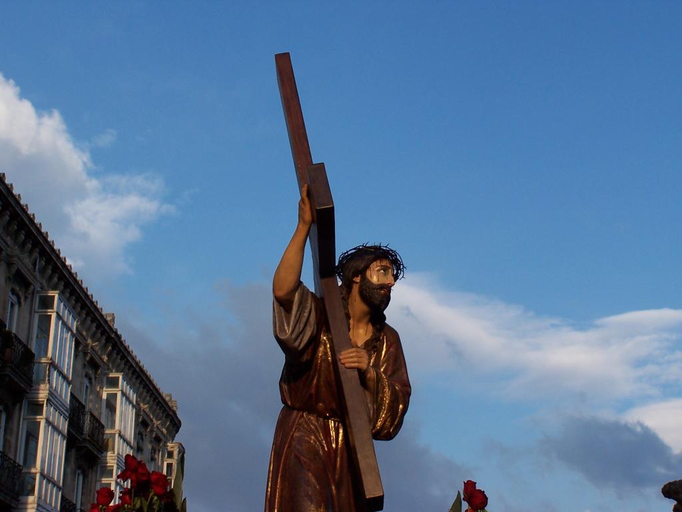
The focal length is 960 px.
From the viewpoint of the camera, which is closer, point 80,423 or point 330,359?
point 330,359

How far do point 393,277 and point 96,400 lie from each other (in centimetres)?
3003

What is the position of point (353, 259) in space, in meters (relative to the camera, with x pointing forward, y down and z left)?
(5.71, 0.02, -0.08)

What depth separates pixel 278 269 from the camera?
5.31 metres

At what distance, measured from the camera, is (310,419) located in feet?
17.9

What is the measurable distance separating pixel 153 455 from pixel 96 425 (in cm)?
939

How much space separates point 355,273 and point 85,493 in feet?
95.3

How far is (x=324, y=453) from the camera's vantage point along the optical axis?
5332mm

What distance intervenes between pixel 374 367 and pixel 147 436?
120ft

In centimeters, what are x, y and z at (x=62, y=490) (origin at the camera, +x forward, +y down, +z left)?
(2881, 704, 838)

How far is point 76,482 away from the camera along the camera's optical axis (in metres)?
31.3

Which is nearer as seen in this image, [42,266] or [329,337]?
[329,337]

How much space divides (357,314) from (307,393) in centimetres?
57

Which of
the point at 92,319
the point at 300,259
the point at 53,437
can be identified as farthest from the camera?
the point at 92,319

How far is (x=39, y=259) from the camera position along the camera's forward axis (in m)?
28.3

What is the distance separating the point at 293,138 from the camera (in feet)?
18.5

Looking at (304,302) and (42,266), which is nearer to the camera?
(304,302)

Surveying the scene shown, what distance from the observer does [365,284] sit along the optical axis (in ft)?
18.4

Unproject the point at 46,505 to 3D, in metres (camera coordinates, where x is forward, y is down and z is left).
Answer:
(26.73, 6.94, 8.20)

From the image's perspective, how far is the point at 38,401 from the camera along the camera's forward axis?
88.8ft

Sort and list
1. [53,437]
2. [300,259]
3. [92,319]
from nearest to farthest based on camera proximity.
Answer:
[300,259]
[53,437]
[92,319]

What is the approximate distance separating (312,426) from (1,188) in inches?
840

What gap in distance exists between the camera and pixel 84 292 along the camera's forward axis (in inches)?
1244
